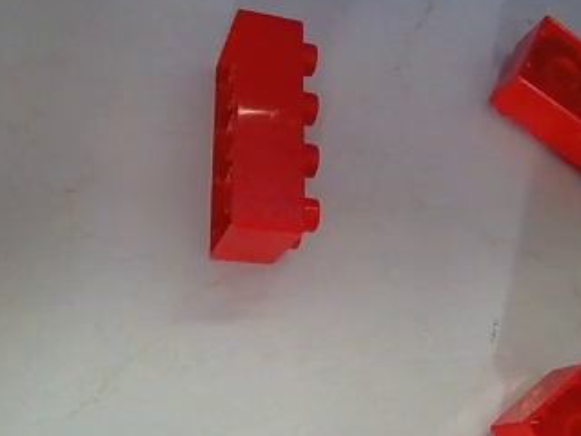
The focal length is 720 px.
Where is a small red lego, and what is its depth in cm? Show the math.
Location: (262, 158)
Edge pixels: (265, 15), (265, 262)
Size in the image = 262 − 15 = 247 px
Real size ≈ 6.8 cm
Depth = focal length × real size / size in the image = 720 × 6.8 / 247 = 19.8 cm
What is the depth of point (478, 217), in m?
0.24
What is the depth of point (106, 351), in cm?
18.6
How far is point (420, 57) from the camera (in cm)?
25.1
